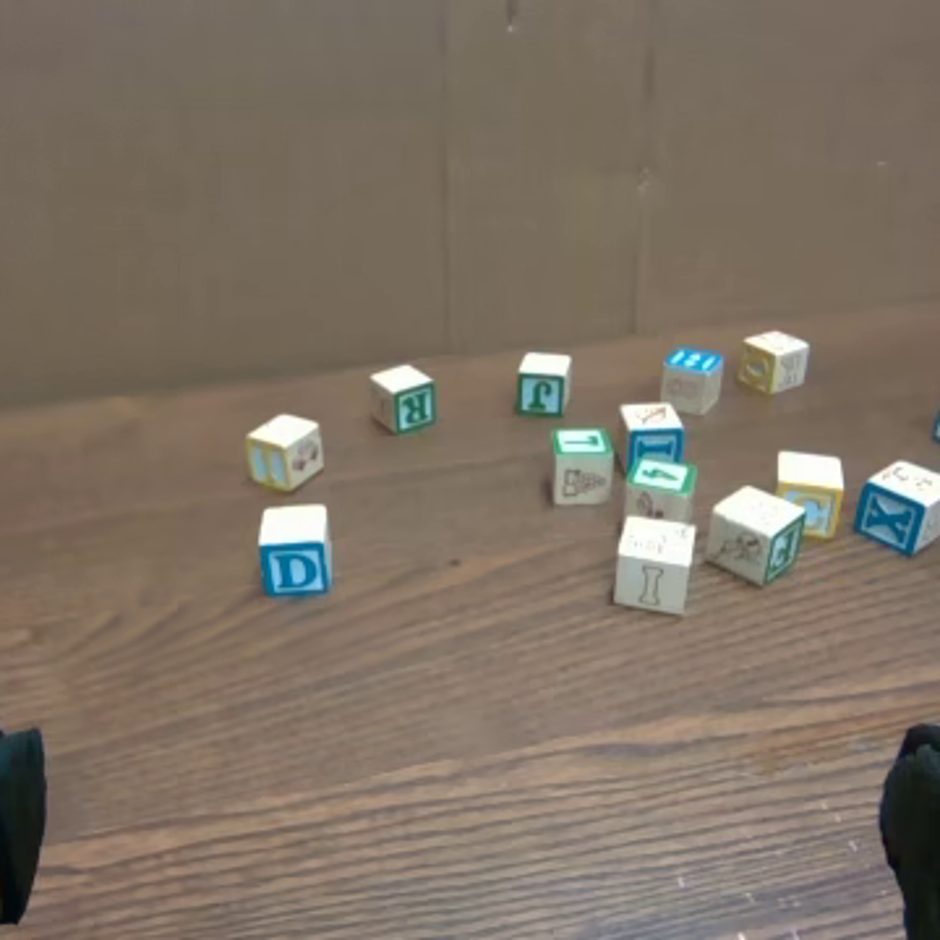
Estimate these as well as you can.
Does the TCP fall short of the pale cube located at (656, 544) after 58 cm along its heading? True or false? False
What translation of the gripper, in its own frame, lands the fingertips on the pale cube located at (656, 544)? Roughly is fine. Right by 10 cm / down by 12 cm / forward by 25 cm
